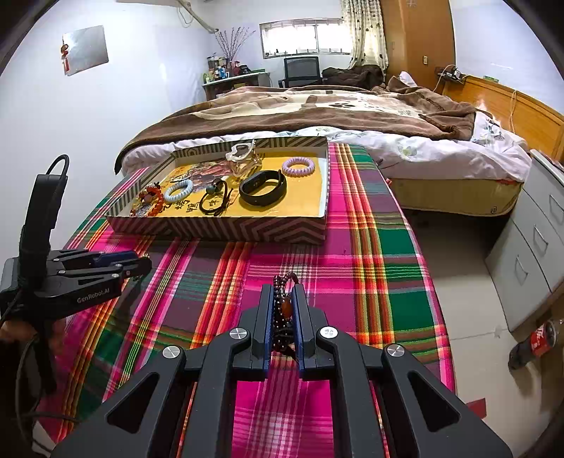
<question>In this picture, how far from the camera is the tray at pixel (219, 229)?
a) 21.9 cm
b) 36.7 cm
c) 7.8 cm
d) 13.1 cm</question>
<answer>a</answer>
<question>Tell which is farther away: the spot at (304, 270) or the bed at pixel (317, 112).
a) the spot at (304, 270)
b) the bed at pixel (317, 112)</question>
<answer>b</answer>
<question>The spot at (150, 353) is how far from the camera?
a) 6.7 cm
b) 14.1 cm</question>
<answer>b</answer>
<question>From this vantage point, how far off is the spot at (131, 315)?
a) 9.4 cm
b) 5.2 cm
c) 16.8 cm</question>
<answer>c</answer>
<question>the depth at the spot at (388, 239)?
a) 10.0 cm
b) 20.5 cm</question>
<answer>b</answer>
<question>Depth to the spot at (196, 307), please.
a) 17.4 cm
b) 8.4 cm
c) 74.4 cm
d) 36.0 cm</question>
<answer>a</answer>
